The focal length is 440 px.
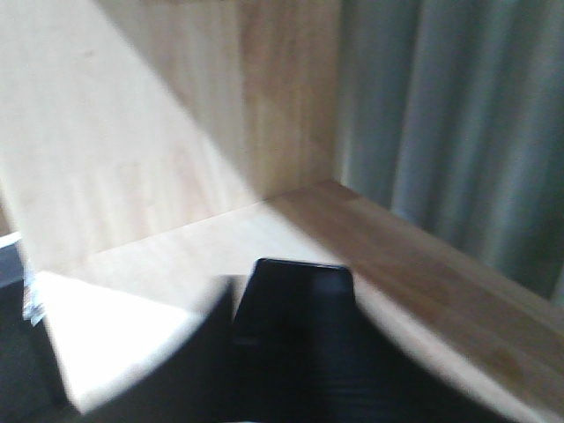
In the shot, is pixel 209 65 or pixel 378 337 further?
pixel 209 65

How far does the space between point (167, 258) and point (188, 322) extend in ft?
0.257

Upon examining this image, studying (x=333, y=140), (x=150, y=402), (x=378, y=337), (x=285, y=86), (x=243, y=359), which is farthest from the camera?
(x=333, y=140)

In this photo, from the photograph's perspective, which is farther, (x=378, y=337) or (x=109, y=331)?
(x=109, y=331)

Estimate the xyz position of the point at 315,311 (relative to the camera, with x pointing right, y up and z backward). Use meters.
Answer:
(0.023, -0.079, -0.301)

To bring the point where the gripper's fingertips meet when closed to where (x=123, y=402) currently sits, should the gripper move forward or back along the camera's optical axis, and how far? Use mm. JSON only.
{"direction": "back", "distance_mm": 58}

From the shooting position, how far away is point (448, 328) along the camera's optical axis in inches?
11.59

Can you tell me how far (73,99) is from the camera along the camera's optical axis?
0.305m

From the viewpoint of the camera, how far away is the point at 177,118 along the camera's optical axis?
35.4 centimetres

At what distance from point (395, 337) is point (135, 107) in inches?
9.72

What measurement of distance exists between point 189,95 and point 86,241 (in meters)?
0.144

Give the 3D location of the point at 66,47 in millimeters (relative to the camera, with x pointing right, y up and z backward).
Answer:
(-143, 99, -291)

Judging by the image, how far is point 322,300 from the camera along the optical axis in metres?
0.310

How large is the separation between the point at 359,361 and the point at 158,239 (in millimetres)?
296

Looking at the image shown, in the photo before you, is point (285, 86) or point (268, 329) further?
point (285, 86)

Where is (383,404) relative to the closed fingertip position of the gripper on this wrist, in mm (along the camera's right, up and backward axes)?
(22, -16, 22)

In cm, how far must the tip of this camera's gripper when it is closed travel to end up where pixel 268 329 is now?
17.6

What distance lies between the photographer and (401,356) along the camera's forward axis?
84mm

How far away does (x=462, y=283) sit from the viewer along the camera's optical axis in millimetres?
336

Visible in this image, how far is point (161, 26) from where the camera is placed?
1.051 ft

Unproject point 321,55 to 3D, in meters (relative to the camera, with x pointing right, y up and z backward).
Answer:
(0.036, 0.133, -0.413)

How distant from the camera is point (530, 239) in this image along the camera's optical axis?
0.381 m

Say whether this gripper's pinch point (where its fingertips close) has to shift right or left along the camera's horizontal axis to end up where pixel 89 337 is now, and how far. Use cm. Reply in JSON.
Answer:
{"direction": "left", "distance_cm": 12.6}

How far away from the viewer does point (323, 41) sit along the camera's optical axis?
1.339ft

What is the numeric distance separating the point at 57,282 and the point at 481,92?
387 mm

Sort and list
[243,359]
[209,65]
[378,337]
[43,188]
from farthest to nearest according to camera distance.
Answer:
[209,65], [43,188], [243,359], [378,337]

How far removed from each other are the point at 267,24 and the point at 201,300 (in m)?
0.230
